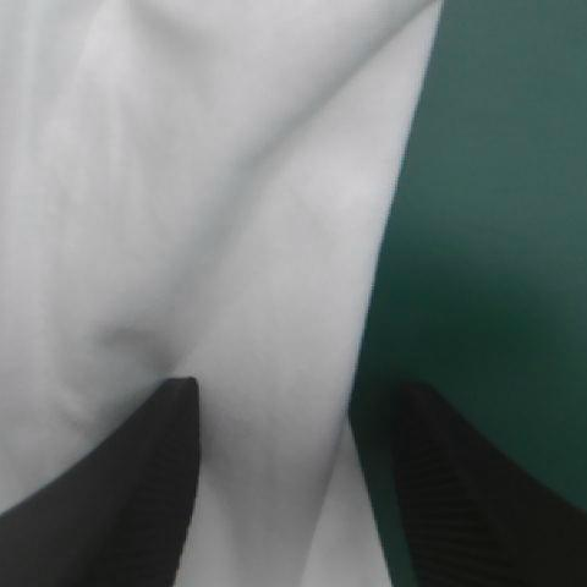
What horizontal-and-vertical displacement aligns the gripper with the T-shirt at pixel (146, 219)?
3.0 cm left / 3.9 cm up
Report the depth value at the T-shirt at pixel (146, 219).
12.1 cm
